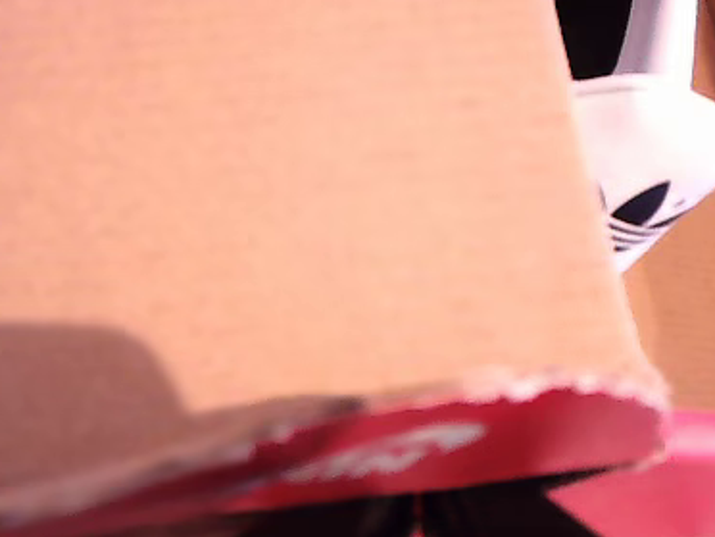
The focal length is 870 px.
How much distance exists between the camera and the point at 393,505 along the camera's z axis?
0.339 feet

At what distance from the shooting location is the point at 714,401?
27.9 centimetres

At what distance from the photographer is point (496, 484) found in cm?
9.8

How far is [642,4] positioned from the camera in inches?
7.51

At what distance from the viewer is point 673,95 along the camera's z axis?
0.544ft

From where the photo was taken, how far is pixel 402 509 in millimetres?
108
